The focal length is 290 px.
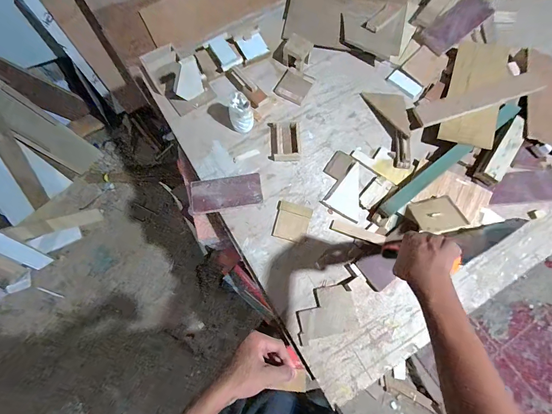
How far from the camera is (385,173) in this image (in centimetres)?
83.3

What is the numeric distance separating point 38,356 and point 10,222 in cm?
73.1

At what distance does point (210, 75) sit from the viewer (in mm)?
973

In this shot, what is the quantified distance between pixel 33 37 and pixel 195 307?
1508 mm

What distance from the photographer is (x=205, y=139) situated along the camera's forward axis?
918 millimetres

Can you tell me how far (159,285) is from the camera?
1.537 m

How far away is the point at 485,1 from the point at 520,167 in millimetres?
650

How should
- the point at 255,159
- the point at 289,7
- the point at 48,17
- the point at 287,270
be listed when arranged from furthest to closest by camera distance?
the point at 48,17 → the point at 289,7 → the point at 255,159 → the point at 287,270

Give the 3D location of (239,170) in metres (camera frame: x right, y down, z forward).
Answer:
(-0.107, -0.107, 0.847)

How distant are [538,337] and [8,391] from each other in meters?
2.451

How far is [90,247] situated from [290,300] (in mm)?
1421

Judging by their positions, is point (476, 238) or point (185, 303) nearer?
point (476, 238)

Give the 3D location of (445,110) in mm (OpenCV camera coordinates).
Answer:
(486, -278, 843)

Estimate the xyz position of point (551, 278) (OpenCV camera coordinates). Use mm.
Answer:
(1257, 324, 1339)

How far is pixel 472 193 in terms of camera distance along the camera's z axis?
0.796m

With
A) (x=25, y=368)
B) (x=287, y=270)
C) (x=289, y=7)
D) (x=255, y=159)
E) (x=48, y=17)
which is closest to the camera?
(x=287, y=270)

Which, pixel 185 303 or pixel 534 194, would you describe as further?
pixel 185 303

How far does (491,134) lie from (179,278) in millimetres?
1440

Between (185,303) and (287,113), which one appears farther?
(185,303)

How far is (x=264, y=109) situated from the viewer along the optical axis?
2.962 feet

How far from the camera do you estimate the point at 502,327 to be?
1276mm

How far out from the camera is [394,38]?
3.086ft

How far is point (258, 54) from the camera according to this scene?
93.9 centimetres
